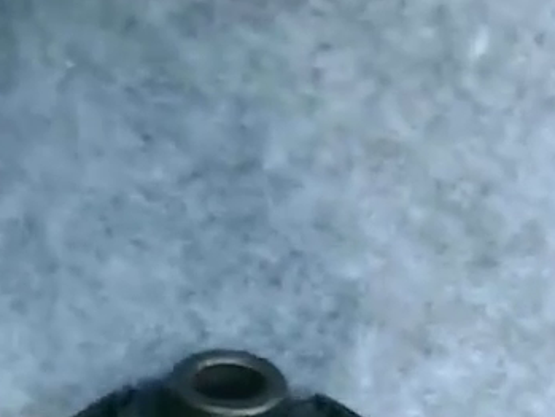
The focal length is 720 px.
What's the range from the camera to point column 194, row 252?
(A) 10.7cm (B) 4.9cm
(A)
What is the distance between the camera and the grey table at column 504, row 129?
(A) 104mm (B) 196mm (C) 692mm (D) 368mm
(A)
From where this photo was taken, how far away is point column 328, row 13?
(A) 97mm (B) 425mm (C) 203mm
(A)
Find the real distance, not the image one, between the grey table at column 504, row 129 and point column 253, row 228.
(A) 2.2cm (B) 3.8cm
(B)
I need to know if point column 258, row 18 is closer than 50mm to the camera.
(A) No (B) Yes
(A)
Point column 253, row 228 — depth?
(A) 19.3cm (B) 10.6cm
(B)
